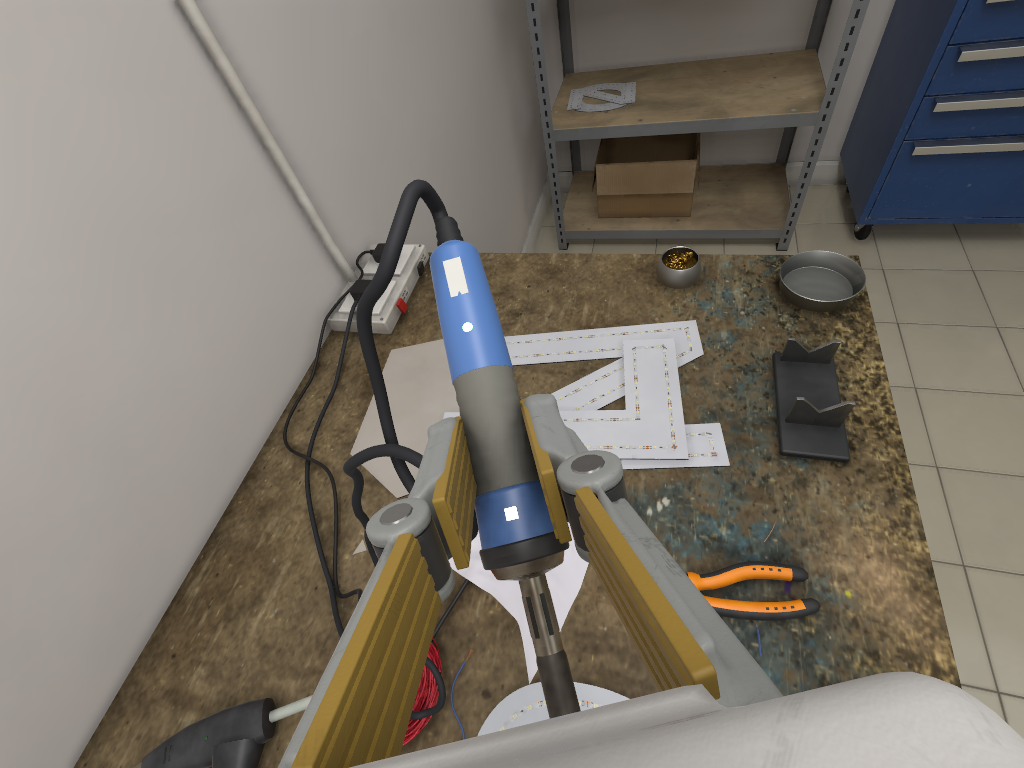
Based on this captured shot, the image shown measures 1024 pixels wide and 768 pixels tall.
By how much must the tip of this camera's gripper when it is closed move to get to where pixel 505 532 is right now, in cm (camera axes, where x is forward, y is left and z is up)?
(-1.1, -0.2, -2.4)

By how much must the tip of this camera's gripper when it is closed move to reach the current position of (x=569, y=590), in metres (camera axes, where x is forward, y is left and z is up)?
(0.379, -0.070, -0.210)

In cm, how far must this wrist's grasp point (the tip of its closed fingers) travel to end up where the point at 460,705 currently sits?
45.8

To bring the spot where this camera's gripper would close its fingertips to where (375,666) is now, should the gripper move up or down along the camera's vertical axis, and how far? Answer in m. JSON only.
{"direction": "down", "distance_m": 0.027}

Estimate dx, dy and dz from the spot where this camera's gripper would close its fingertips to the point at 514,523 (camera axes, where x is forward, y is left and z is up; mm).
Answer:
(-11, -5, -21)

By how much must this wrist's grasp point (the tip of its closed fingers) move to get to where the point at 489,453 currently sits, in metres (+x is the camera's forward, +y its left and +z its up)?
(-0.002, 0.004, 0.001)

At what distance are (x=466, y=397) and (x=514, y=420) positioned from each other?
0.02 metres

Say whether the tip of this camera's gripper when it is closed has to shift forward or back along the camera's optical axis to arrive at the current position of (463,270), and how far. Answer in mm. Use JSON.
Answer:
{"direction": "forward", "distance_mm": 19}

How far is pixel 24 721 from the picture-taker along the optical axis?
0.49 metres

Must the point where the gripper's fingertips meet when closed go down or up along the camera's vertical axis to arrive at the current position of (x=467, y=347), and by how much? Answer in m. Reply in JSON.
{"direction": "up", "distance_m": 0.039}

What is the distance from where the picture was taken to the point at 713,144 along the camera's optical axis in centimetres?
204.3

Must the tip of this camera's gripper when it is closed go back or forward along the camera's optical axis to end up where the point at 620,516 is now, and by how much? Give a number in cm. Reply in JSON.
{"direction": "back", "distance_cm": 6.7}

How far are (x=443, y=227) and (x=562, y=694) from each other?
0.18 metres

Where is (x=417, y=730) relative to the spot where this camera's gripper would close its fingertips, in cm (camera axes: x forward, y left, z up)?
(30.8, 8.9, -31.9)

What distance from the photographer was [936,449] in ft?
4.34

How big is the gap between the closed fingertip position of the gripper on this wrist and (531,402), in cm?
2.2

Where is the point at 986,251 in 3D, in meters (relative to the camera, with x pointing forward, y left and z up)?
(1.687, -1.661, 0.464)

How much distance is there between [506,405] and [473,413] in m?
0.01

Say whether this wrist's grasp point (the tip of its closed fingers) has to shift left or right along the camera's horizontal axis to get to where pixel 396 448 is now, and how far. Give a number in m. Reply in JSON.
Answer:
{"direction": "left", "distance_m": 0.054}

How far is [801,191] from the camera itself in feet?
5.47
